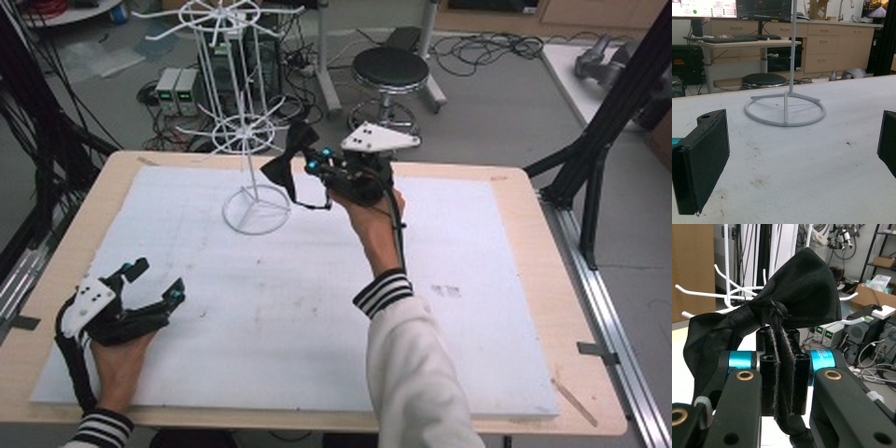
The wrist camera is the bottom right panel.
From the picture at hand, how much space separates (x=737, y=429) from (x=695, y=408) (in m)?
0.016

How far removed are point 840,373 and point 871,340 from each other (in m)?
1.646

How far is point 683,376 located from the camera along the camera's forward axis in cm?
38.5

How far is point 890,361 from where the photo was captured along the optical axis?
163.2cm

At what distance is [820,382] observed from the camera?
71 mm

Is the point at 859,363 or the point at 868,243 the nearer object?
the point at 859,363

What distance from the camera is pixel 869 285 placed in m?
2.556

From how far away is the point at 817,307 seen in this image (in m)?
0.120

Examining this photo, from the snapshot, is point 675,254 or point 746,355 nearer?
point 746,355

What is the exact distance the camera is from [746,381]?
6.8 centimetres

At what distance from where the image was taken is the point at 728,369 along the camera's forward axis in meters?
0.082

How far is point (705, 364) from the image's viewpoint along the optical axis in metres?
0.136

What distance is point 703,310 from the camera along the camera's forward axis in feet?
6.394

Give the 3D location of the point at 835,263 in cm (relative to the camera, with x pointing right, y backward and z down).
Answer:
(85.0, -354.9, -121.4)

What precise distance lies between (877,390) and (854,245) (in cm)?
253.0

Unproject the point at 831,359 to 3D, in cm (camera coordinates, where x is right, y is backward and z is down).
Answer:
(2.0, -8.8, 1.0)

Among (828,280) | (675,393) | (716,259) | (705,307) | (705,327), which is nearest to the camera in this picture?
(828,280)

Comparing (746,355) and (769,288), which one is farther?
(769,288)

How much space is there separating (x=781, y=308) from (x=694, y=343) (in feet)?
0.232

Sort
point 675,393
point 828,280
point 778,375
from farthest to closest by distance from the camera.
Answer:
point 675,393
point 828,280
point 778,375

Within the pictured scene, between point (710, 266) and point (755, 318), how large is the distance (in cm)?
190.4

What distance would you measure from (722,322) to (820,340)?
1.732 m

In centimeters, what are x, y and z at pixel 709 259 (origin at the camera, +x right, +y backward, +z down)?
(-67.7, -177.0, -70.5)
